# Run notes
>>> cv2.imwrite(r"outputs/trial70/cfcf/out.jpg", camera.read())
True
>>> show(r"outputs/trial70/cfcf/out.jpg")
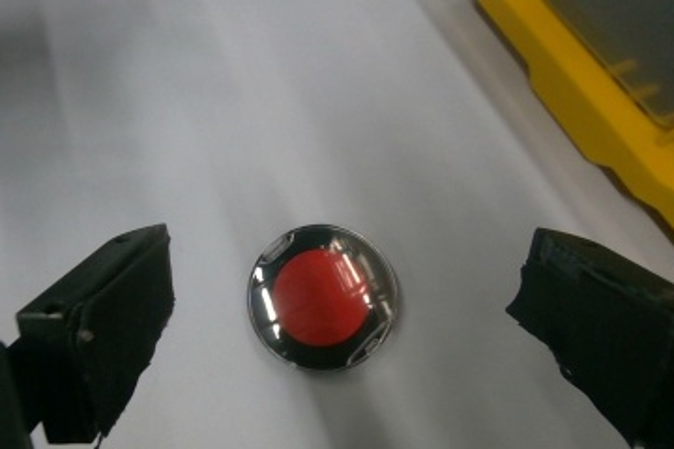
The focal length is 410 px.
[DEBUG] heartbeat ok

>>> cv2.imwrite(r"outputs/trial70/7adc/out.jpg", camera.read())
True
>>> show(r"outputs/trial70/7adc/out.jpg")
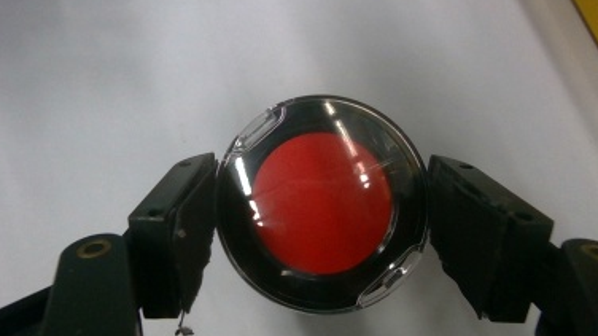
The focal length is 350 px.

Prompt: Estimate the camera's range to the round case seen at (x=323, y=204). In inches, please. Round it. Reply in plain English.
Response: 3 inches or so.

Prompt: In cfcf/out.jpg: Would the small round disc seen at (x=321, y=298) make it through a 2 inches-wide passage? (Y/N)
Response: N

